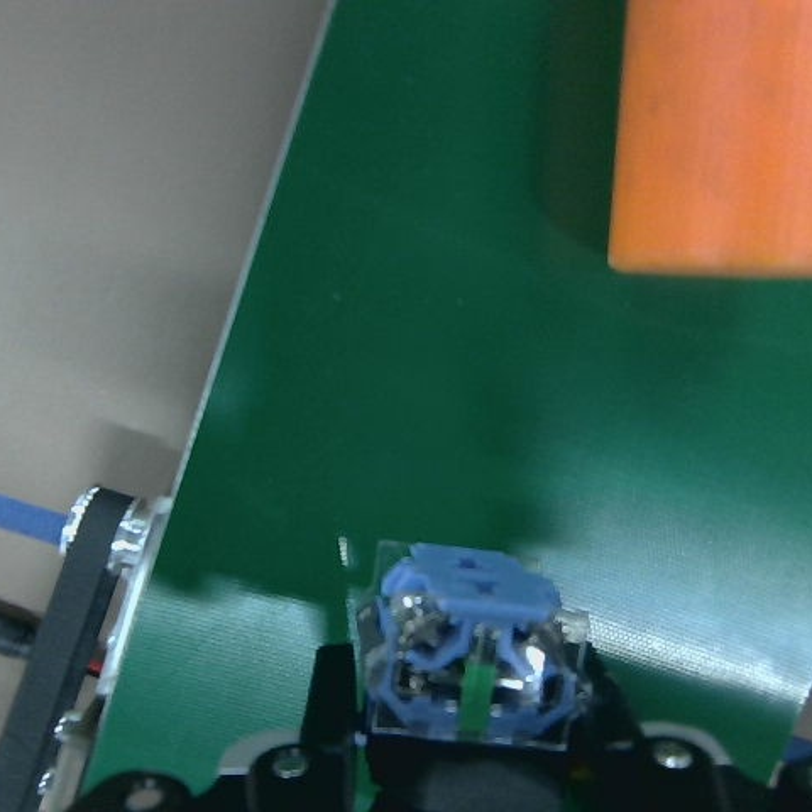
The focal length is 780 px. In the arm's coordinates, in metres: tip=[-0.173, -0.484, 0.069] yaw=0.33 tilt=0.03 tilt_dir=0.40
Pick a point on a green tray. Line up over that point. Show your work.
Green tray: at (442, 373)
Where the gripper would land: (447, 668)
Gap right in the picture ≈ 0.000 m
Gap up in the picture ≈ 0.065 m
Picture right, in the arm's axes = (cos(yaw), sin(yaw)) = (cos(0.33), sin(0.33)) = (0.946, 0.324)
Picture up, in the arm's axes = (-sin(yaw), cos(yaw)) = (-0.324, 0.946)
Move = gap right × picture right + gap up × picture up = 0.000 × (0.946, 0.324) + 0.065 × (-0.324, 0.946) = (-0.021, 0.061) m
Target = tip + move = (-0.173, -0.484) + (-0.021, 0.061) = (-0.194, -0.423) m
Distance to move = √((-0.021)² + 0.061²) = 0.065 m
Lined up already (within 0.02 m)? 0.065 ≥ 0.02, so no
